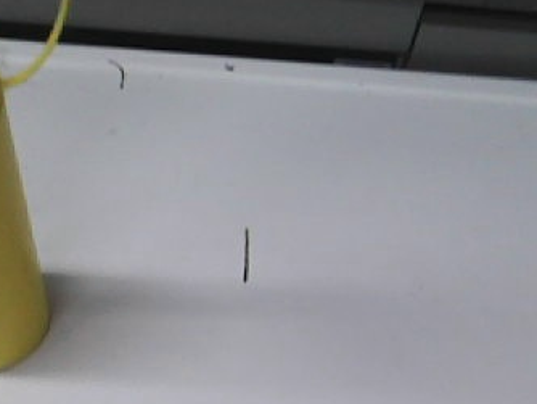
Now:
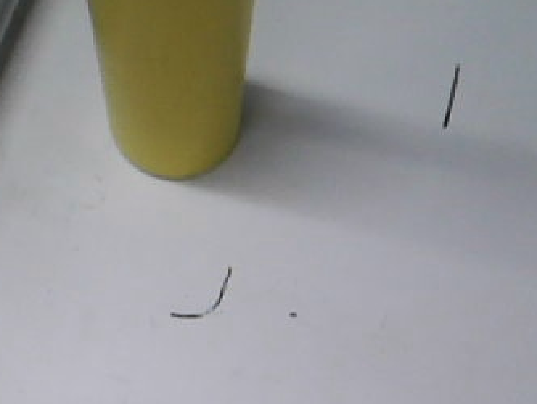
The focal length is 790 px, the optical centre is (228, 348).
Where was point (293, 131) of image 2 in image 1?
[103, 308]
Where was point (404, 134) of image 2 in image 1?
[208, 293]
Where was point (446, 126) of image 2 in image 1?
[246, 281]
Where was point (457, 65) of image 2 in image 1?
[246, 228]
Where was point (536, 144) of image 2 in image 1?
[330, 281]
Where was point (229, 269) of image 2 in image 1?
out of view
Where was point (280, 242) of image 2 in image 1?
out of view
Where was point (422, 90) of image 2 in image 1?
[217, 254]
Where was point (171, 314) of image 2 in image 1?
out of view
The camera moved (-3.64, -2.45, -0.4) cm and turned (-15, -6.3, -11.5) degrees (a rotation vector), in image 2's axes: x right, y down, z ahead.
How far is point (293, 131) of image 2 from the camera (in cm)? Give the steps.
In image 1: (103, 308)
Lens distortion: small
Without the rotation = (103, 308) rotated by (15, 6.3, 11.5) degrees = (219, 79)
Disparity in x = 219 - 293 = -74 px
Pixels from centre = 219 - 228 = -9 px
Depth = (focal length × move right - pixels from centre × move ahead) / disparity = (790 × (-3.64) - (-9) × (-0.4)) / (-74) = (-2875.6 - 3.6) / (-74) = -2879.2 / (-74) = 38.9 cm
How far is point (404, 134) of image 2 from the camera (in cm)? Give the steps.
In image 1: (208, 293)
Lens distortion: small
Without the rotation = (208, 293) rotated by (15, 6.3, 11.5) degrees = (330, 83)
Disparity in x = 330 - 404 = -74 px
Pixels from centre = 330 - 228 = 102 px
Depth = (focal length × move right - pixels from centre × move ahead) / disparity = (790 × (-3.64) - 102 × (-0.4)) / (-74) = (-2875.6 - (-40.8)) / (-74) = -2834.8 / (-74) = 38.3 cm
